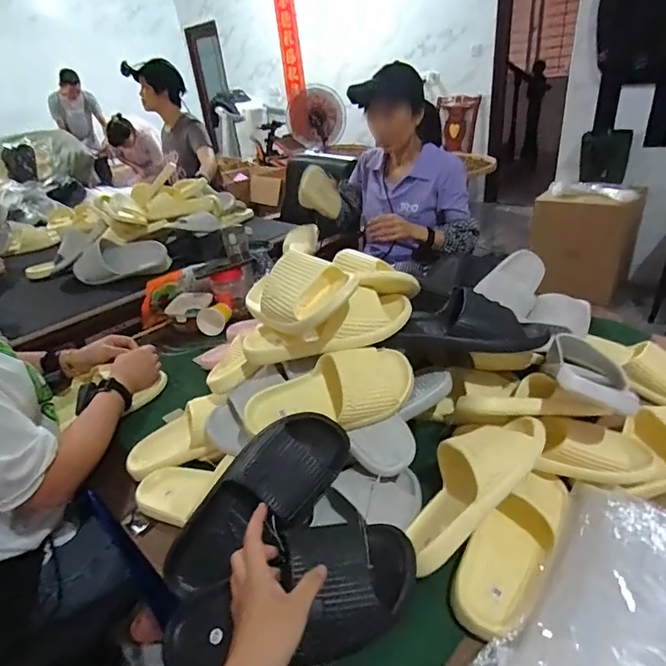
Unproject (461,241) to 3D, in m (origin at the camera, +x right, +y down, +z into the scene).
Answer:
(0.372, -0.266, 1.283)

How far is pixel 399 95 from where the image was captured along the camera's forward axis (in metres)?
1.192

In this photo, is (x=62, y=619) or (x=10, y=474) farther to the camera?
(x=62, y=619)

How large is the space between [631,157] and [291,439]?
2.167 metres

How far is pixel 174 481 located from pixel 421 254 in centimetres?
91.8

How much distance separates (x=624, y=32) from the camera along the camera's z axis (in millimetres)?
1756

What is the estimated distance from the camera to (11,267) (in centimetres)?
127.6

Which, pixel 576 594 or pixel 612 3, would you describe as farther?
pixel 612 3

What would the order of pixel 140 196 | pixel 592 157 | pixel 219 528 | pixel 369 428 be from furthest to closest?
pixel 592 157 > pixel 140 196 > pixel 369 428 > pixel 219 528

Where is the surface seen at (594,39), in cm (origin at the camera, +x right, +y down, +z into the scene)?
(107.7, -120.8, 182.5)

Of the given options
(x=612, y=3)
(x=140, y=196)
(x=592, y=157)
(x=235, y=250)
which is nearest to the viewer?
(x=235, y=250)

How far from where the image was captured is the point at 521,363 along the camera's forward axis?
0.712 m

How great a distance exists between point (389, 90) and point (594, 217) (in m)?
1.231

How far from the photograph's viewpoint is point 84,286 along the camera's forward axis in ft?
4.096

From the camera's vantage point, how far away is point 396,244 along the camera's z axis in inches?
52.35

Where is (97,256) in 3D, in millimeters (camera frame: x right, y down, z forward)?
(-612, -198, 1153)

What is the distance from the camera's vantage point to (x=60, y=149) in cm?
216.2

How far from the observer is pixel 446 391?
646 millimetres

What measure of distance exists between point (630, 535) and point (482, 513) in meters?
0.153

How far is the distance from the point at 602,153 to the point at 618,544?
6.775ft

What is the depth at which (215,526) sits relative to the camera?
53.6 centimetres

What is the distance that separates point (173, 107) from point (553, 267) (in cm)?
182.1

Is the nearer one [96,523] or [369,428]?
[369,428]
